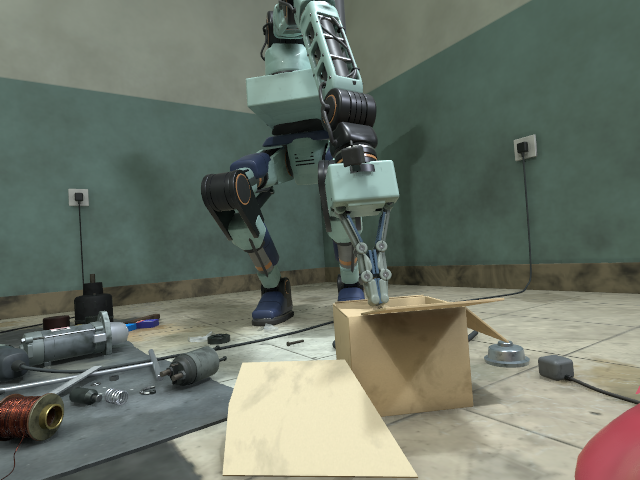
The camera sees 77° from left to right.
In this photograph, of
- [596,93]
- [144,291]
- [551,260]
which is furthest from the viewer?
[144,291]

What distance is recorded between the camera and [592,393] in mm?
503

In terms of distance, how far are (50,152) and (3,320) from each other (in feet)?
2.604

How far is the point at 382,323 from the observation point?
0.480m

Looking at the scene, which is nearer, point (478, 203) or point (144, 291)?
point (478, 203)

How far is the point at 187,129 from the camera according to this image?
2.311 m

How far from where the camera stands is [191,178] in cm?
230.6

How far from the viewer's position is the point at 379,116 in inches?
89.00

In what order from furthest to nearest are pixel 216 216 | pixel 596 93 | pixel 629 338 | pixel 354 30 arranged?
pixel 354 30, pixel 596 93, pixel 216 216, pixel 629 338

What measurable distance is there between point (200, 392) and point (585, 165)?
144.5cm

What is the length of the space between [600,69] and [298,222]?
1.765 metres

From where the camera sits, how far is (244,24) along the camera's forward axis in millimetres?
2553

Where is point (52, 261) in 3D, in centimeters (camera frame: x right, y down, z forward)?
(-126.5, 10.2, 191.8)

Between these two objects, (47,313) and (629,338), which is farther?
(47,313)

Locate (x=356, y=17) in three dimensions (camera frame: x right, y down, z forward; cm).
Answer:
(21.5, -131.3, 239.3)

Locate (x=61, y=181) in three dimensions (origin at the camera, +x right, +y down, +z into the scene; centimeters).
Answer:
(-124.8, -28.3, 195.8)

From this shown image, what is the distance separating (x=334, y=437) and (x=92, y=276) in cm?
123.9

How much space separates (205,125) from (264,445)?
7.388ft

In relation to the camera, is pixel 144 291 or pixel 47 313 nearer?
pixel 47 313

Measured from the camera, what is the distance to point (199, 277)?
90.32 inches

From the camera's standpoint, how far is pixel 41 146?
1.923m

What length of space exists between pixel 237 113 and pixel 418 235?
1328 millimetres

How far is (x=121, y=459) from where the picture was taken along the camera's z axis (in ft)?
1.360
